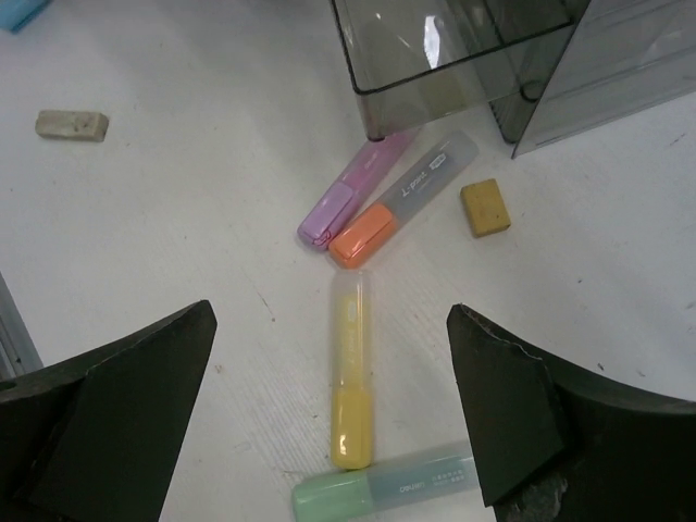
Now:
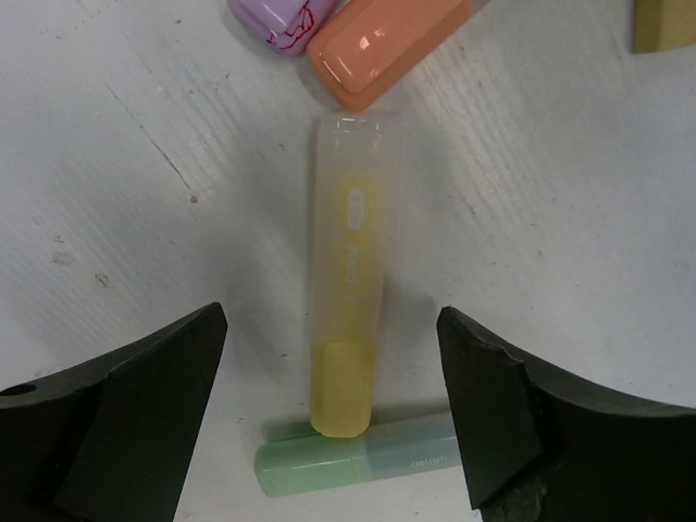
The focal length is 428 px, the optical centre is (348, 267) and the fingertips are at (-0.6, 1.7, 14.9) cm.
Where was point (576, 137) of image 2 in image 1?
[461, 275]
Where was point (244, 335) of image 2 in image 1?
[290, 403]
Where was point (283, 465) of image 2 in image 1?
[311, 495]
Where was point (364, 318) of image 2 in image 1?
[361, 375]
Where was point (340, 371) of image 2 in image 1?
[348, 407]
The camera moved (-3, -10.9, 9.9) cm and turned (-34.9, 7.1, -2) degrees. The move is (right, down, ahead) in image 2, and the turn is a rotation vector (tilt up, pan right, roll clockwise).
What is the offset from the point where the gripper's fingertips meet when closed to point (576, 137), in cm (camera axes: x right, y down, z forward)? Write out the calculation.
In image 1: (461, 275)
Lens distortion: small
Without the rotation = (461, 275) rotated by (34.9, -7.1, 2) degrees = (425, -12)
Shift in x = 425 - 576 = -151 px
Pixels from centre = 425 - 348 = 77 px
Depth = (focal length × move right - pixels from centre × move ahead) / shift = (428 × (-3) - 77 × 9.9) / (-151) = (-1284 - 762.3) / (-151) = -2046.3 / (-151) = 13.6 cm
Right of the camera = (x - centre x) × depth / focal length = (576 - 348) × 13.6 / 428 = 7.2 cm
Down from the camera = (y - centre y) × depth / focal length = (137 - 267) × 13.6 / 428 = -4.1 cm
Offset = (right, down, depth) - fingertips = (7.2, -4.1, 13.6) - (-0.6, 1.7, 14.9) = (7.8, -5.8, -1.3) cm
Between the fingers? no
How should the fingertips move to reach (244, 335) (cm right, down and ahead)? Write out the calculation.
In image 1: (290, 403)
Lens distortion: small
Without the rotation = (290, 403) rotated by (34.9, -7.1, 2) degrees = (233, 130)
Shift in y = 130 - 335 = -205 px
Pixels from centre = 130 - 267 = -137 px
Depth = (focal length × move down - pixels from centre × move ahead) / shift = (428 × (-10.9) - (-137) × 9.9) / (-205) = (-4665.2 - (-1356.3)) / (-205) = -3308.9 / (-205) = 16.1 cm
Right of the camera = (x - centre x) × depth / focal length = (244 - 348) × 16.1 / 428 = -3.9 cm
Down from the camera = (y - centre y) × depth / focal length = (335 - 267) × 16.1 / 428 = 2.6 cm
Offset = (right, down, depth) - fingertips = (-3.9, 2.6, 16.1) - (-0.6, 1.7, 14.9) = (-3.3, 0.9, 1.2) cm
Between the fingers? maybe
